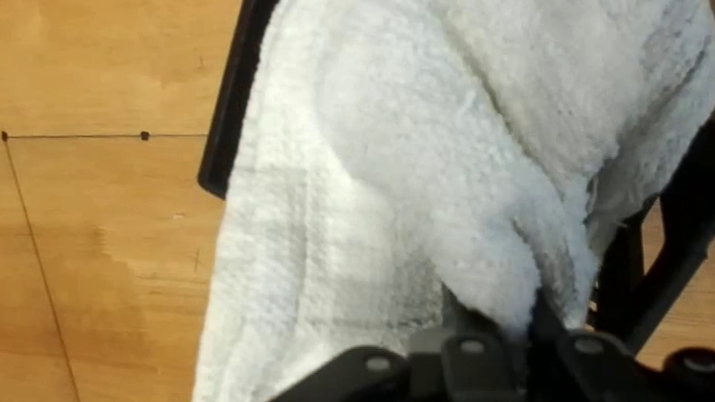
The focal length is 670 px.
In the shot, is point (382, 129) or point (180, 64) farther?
point (180, 64)

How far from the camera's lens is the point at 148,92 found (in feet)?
1.189

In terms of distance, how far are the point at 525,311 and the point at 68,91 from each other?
32.6 cm

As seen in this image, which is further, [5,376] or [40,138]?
[5,376]

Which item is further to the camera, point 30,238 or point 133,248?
point 30,238

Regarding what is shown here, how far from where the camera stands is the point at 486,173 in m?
0.133

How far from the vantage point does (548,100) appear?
0.454 feet

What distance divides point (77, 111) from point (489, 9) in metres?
0.308

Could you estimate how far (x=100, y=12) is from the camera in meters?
0.357

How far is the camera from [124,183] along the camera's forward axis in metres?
0.387

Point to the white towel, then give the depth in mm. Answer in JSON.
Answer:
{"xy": [441, 121], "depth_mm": 135}

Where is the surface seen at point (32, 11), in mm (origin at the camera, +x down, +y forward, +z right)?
(-103, 373, -177)

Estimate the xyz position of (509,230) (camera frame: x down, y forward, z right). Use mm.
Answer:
(6, 134, 31)

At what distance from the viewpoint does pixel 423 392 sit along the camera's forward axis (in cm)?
12.0

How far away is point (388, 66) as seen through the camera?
0.139m

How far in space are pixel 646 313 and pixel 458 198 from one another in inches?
3.98

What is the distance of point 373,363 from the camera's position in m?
0.118

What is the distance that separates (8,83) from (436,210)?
346mm
